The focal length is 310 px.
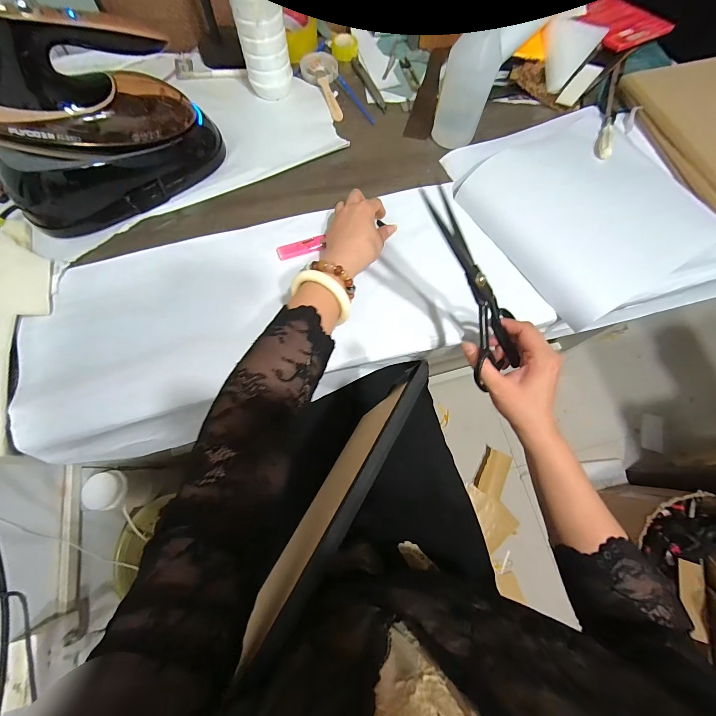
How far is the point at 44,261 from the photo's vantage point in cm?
44.0

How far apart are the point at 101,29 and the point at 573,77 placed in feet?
2.496

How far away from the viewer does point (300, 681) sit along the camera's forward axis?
0.192 metres

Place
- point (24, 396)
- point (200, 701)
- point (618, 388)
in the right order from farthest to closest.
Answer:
1. point (618, 388)
2. point (24, 396)
3. point (200, 701)

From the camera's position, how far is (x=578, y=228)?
1.730 ft

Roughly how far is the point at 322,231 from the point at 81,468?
0.718 metres

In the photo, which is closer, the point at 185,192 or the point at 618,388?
the point at 185,192

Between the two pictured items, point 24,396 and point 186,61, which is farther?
point 186,61

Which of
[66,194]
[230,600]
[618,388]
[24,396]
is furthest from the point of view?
[618,388]

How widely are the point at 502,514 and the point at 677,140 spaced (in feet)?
3.299

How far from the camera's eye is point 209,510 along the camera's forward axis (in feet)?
0.725

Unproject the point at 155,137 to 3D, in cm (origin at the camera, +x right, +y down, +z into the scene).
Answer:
(-28.6, -31.1, 44.4)

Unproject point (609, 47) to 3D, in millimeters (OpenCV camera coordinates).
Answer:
(501, -618, 624)

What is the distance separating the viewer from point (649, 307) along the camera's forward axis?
503 millimetres

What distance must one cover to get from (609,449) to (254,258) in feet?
4.236

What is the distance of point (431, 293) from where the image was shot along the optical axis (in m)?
0.455

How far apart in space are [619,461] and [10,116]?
64.85 inches

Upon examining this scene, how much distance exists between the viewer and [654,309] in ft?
1.674

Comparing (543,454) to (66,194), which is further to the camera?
(66,194)

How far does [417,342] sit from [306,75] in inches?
22.33

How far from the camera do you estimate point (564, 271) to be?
0.506m

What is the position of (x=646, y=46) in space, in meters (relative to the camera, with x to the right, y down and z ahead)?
(0.601, -0.648, 0.653)

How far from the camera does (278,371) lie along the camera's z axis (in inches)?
11.35
